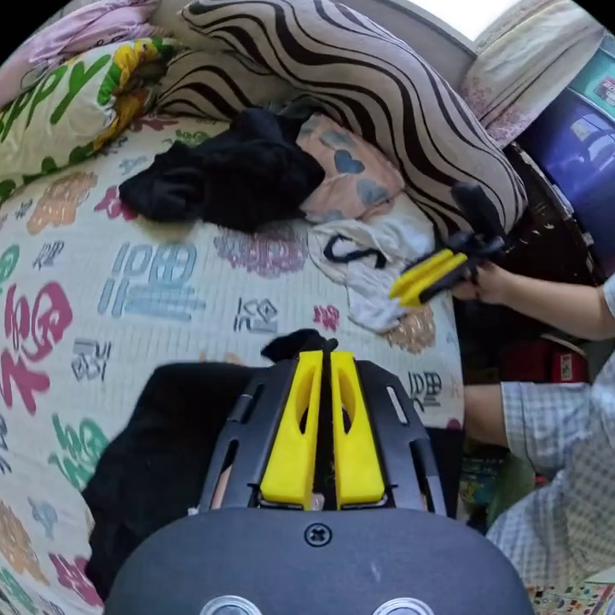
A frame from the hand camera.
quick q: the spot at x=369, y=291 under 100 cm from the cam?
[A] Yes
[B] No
[A] Yes
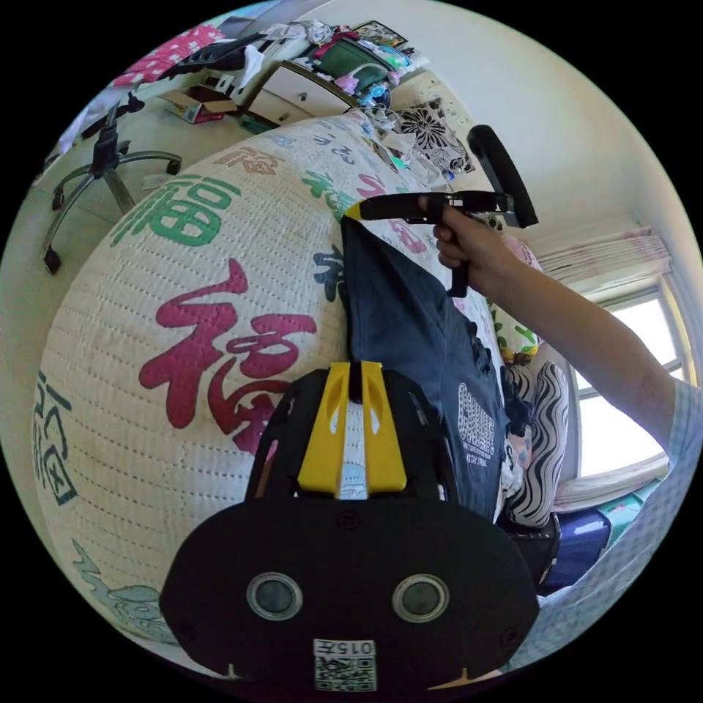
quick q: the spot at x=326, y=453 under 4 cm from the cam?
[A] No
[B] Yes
[A] No
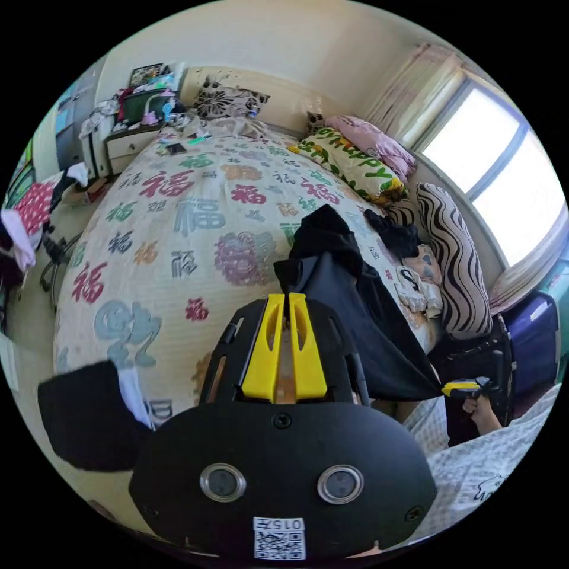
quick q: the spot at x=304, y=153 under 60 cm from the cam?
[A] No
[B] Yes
[A] No
